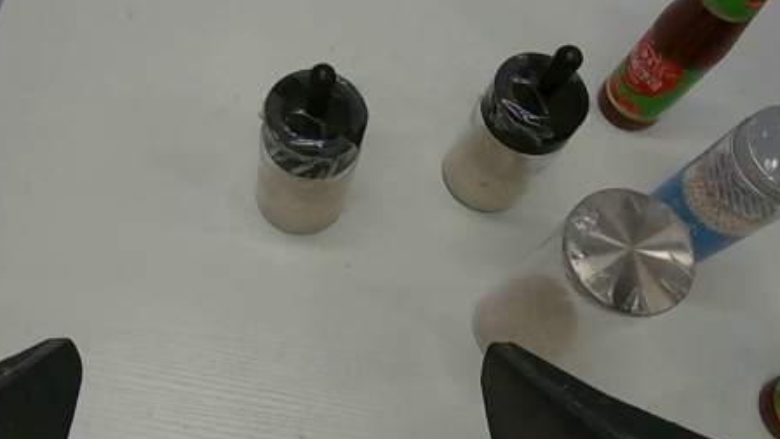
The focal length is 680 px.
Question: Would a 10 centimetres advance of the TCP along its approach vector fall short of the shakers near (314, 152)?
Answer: yes

